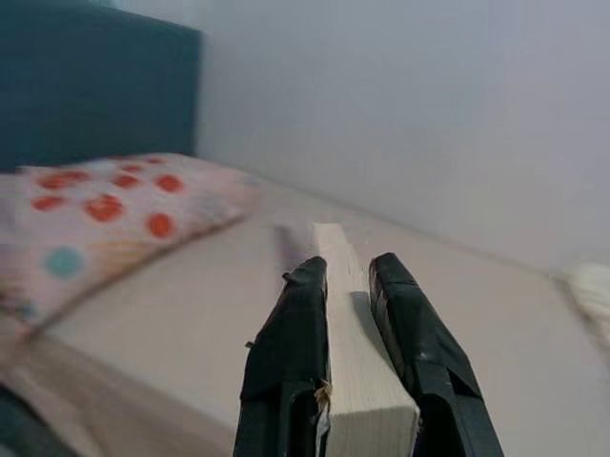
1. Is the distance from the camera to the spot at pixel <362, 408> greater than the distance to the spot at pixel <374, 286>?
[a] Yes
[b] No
b
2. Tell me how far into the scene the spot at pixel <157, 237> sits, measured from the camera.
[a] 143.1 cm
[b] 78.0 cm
b
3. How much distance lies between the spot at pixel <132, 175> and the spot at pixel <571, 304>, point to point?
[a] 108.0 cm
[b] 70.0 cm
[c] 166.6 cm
a
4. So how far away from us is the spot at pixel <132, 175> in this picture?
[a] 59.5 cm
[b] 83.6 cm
b
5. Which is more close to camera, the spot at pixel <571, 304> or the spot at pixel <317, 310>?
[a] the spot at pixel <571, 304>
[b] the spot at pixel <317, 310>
b
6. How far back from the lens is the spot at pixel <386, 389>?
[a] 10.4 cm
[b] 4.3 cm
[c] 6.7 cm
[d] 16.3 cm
c
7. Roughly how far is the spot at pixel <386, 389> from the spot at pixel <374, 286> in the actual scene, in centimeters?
2.9 cm.
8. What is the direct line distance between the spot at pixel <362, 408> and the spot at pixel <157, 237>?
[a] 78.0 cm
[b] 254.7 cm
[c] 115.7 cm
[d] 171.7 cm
a
